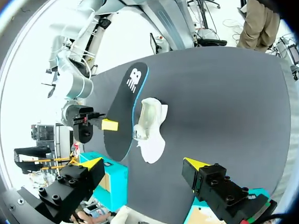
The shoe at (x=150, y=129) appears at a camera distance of 0.41 metres.
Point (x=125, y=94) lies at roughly 0.25 metres from the camera.
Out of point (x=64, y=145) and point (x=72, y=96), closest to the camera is point (x=72, y=96).
